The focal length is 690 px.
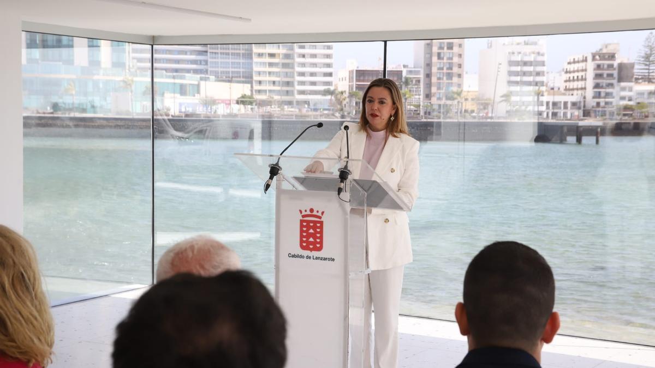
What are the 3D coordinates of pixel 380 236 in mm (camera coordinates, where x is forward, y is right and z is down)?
(3598, 276, 274)

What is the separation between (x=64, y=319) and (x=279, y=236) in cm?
312

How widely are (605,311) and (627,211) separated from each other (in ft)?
4.61

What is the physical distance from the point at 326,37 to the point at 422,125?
3.79 ft

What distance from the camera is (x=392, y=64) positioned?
5992 millimetres

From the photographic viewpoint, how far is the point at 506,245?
156 centimetres

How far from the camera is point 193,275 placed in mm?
808

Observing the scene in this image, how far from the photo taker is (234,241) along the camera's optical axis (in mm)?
7125

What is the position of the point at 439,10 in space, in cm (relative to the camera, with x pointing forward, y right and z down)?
(449, 73, -113)

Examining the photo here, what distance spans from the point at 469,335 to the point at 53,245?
560 centimetres

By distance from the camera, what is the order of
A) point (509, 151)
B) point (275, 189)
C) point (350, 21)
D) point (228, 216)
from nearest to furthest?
point (275, 189) < point (350, 21) < point (509, 151) < point (228, 216)

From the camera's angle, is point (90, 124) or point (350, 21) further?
point (90, 124)

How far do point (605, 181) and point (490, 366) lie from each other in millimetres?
4899

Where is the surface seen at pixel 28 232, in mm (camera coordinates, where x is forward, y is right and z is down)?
(6137, -2674, 434)

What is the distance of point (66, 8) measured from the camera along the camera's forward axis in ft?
15.7

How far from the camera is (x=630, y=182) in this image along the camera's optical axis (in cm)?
562

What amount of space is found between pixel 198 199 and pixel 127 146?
0.92 m

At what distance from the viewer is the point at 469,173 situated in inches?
247

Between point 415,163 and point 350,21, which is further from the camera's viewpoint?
point 350,21

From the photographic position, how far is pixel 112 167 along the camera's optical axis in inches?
265

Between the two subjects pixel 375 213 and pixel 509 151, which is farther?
pixel 509 151

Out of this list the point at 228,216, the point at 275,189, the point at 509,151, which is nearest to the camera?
the point at 275,189

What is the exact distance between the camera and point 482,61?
229 inches
